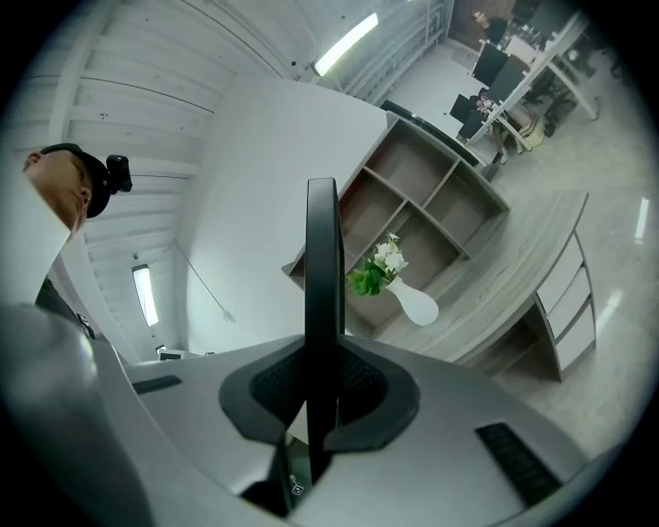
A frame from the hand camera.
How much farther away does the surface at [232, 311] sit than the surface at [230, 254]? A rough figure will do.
18 centimetres
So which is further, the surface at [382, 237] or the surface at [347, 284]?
the surface at [347, 284]
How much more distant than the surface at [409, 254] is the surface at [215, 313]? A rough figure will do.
80 centimetres
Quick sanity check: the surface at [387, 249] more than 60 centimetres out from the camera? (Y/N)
N
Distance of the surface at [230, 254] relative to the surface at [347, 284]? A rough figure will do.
97 centimetres
